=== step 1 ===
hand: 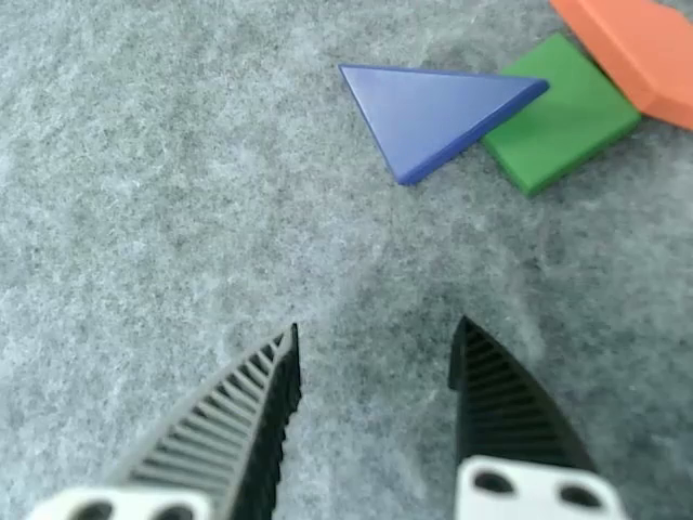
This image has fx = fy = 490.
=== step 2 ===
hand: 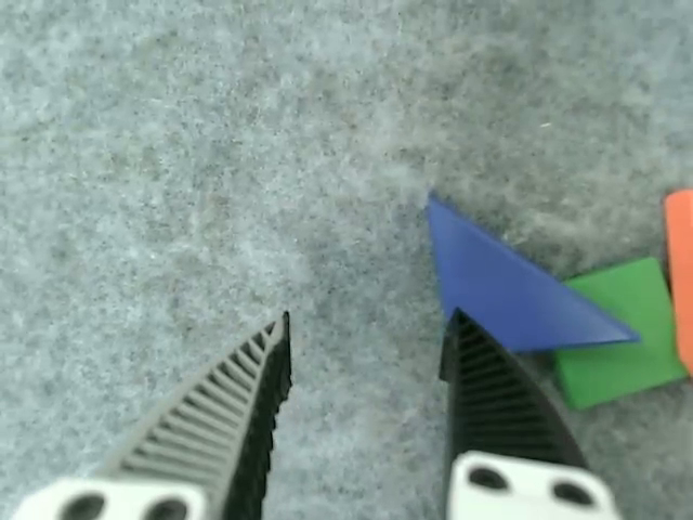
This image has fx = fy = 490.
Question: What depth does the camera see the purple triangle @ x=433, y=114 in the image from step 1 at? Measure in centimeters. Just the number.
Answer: 14.3

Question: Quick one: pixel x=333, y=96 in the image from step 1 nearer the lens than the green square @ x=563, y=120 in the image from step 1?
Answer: No.

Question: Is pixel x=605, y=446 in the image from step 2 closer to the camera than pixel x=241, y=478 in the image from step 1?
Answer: No.

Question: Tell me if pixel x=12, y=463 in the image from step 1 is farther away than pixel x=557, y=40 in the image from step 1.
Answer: Yes.

